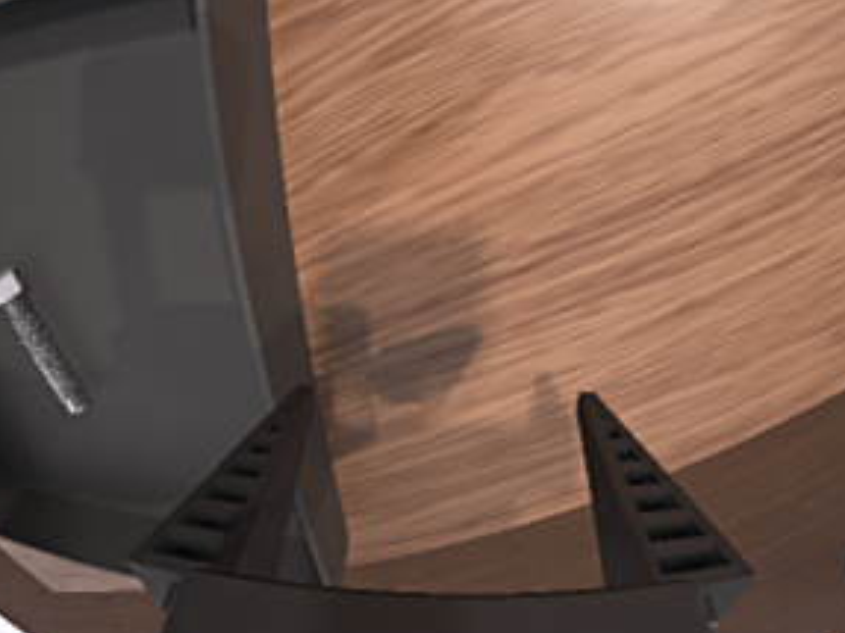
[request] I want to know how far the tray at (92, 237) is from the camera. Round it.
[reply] 17 centimetres
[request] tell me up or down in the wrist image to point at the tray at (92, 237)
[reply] Up
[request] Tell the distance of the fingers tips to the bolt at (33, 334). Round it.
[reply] 17 centimetres
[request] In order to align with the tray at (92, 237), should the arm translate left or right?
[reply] Left
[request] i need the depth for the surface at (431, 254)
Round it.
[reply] 17 centimetres
